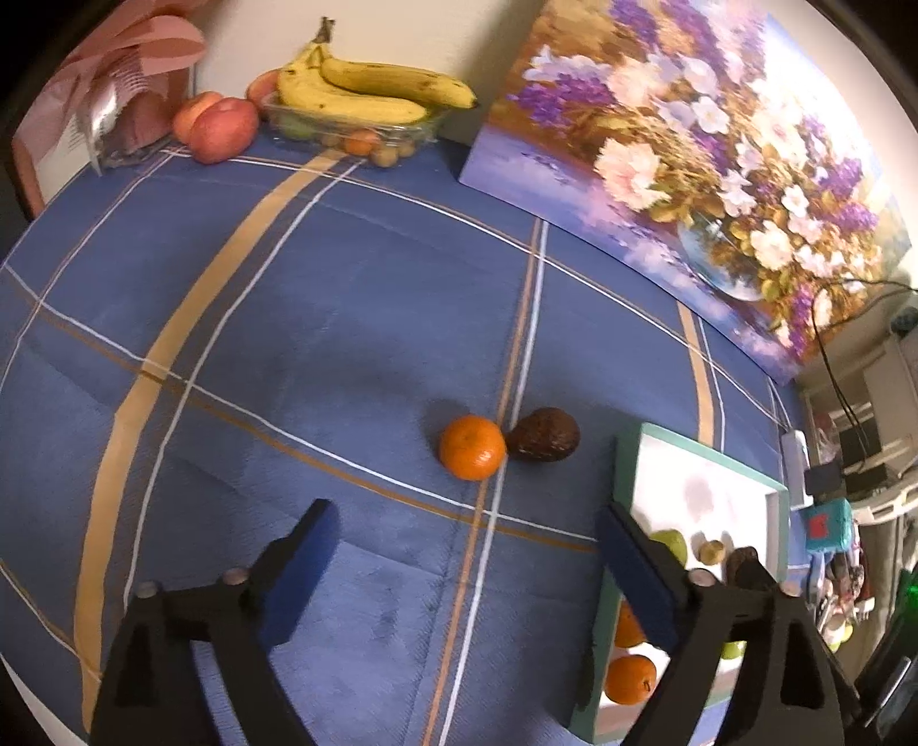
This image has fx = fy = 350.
Could you check if the small orange at pixel (473, 449) is to the left or right of the round orange at pixel (629, 633) in this image?
Answer: left
Does the small orange at pixel (473, 449) measure less than 0.023 m in width?
Answer: No.
Should the round orange at pixel (629, 633) go down or up in the frame in order to reach the dark brown wrinkled fruit at pixel (549, 434)?
Answer: up
With the small orange at pixel (473, 449) as the fixed target, is the round orange at pixel (629, 633) moved down or up in the image?
Answer: up
